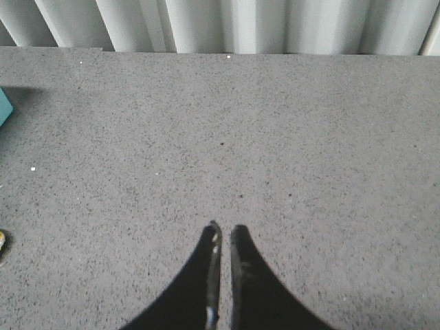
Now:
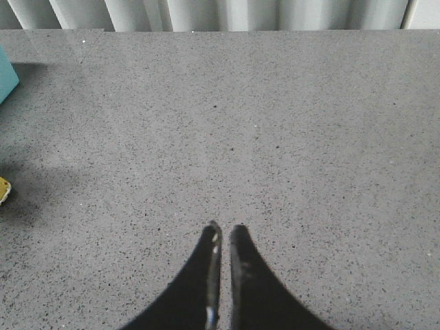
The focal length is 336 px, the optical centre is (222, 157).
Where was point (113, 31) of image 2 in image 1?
[112, 51]
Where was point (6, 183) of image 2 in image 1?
out of view
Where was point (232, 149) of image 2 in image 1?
[241, 196]
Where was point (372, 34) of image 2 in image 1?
[389, 60]
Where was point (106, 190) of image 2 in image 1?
[106, 245]
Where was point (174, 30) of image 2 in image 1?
[178, 51]
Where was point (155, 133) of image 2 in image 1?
[158, 175]
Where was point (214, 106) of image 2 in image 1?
[221, 143]
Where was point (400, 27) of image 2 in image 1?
[419, 53]
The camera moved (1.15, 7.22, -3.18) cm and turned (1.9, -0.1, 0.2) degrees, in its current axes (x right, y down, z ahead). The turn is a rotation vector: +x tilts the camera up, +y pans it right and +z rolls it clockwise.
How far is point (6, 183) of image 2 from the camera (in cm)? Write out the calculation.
In image 1: out of view, so can't triangulate
Estimated depth ~ 41.7 cm
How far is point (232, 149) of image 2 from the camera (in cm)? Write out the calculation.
In image 1: (241, 196)
Lens distortion: small
Without the rotation = (241, 196) rotated by (-1.9, 0.1, -0.2) degrees = (242, 207)
Disparity in y = 207 - 149 = 58 px
Pixels from centre = 207 - 157 = 50 px
Depth = (focal length * move down - pixels from centre * move ahead) / disparity = (336 * 7.22 - 50 * (-3.18)) / 58 = (2425.92 - (-159)) / 58 = 2584.92 / 58 = 44.6 cm
